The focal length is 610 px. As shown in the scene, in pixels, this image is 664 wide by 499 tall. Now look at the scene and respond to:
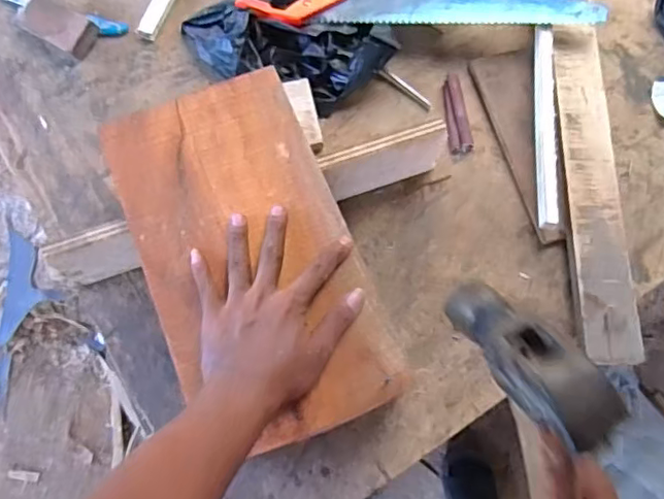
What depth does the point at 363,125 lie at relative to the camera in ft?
2.48

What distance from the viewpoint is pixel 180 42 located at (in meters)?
0.77

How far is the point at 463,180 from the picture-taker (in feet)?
2.37

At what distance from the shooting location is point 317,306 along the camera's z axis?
0.54 m

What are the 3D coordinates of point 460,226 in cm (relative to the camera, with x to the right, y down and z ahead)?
(14.9, -2.7, 70.2)

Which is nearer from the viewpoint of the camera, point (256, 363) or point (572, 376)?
point (572, 376)

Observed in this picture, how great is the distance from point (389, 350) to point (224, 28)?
0.45m

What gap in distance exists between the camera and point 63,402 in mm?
1406

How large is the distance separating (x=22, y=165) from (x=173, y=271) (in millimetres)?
284

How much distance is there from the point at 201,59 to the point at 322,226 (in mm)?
312

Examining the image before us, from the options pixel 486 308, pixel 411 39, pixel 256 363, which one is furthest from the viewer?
pixel 411 39

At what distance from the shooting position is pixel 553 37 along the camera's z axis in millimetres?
738

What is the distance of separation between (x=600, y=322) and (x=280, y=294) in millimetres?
344

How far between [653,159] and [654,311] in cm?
86.7

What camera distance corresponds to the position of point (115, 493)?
0.34 metres

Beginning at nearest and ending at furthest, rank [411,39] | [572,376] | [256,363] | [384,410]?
[572,376] → [256,363] → [384,410] → [411,39]

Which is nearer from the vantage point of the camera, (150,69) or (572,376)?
(572,376)

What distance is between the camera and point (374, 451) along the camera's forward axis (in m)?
0.61

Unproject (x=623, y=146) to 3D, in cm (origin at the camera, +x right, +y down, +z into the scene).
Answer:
(35.9, -12.7, 74.7)

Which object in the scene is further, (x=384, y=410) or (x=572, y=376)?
(x=384, y=410)

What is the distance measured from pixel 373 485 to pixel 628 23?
0.68m

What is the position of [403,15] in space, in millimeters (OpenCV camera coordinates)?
(88, -288, 746)

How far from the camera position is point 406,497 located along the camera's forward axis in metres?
1.32
